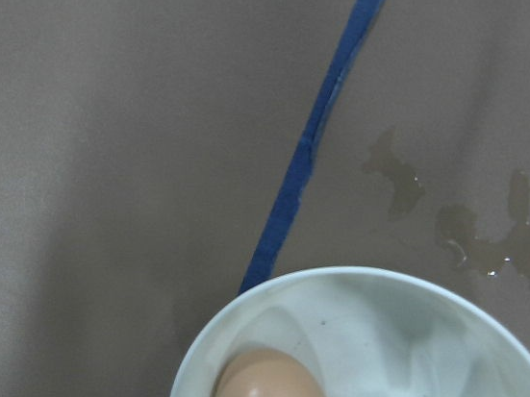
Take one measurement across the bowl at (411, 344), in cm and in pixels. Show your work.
Real size ≈ 11.6 cm
Edges: (192, 344), (520, 344)
Size in the image = 520 − 192 = 328 px
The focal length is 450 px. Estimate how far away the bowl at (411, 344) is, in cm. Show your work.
Distance from the camera = focal length × real size ÷ size in the image = 450 × 11.6 ÷ 328 = 15.9 cm
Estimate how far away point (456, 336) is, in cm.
16.6
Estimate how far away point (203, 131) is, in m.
0.18
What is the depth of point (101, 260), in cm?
19.9
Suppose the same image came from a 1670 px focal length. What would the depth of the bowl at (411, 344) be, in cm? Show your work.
Distance from the camera = focal length × real size ÷ size in the image = 1670 × 11.6 ÷ 328 = 59.1 cm
